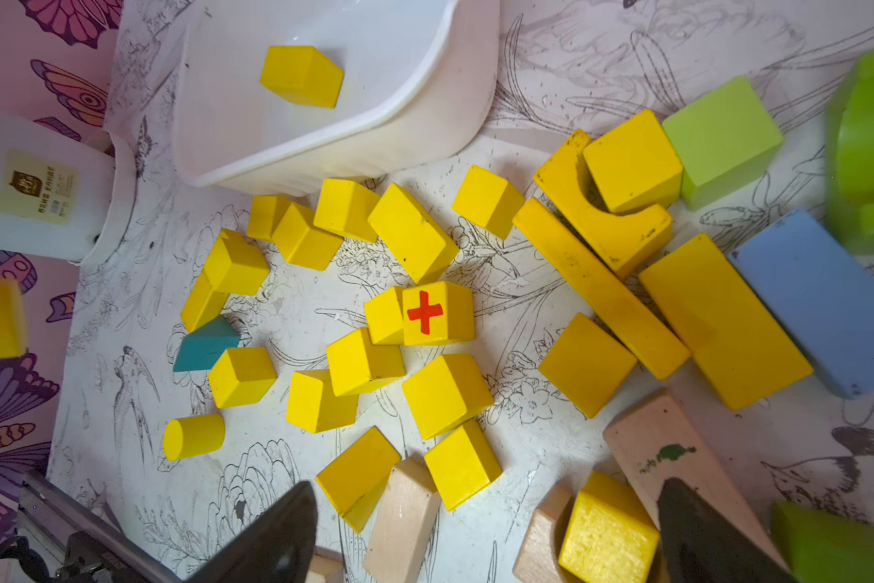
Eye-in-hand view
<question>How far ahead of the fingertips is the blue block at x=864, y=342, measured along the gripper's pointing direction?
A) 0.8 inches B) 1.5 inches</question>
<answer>B</answer>
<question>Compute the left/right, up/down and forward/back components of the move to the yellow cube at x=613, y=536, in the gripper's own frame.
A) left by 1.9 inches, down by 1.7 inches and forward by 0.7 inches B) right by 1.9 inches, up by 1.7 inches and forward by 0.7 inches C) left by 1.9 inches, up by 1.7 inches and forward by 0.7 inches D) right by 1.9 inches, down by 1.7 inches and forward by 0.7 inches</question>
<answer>D</answer>
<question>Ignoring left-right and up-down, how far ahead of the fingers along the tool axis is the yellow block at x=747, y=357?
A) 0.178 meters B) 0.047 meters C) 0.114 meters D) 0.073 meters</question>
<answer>B</answer>
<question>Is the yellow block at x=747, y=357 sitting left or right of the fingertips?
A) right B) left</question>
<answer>A</answer>
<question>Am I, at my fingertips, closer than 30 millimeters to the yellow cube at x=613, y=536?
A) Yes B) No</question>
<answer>B</answer>
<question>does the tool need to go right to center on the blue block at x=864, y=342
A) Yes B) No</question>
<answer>A</answer>
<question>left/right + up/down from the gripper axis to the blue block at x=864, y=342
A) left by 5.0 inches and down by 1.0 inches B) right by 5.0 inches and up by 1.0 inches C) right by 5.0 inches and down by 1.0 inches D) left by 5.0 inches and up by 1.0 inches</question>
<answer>B</answer>
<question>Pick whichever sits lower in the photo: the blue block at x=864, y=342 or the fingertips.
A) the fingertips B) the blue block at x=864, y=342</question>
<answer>A</answer>
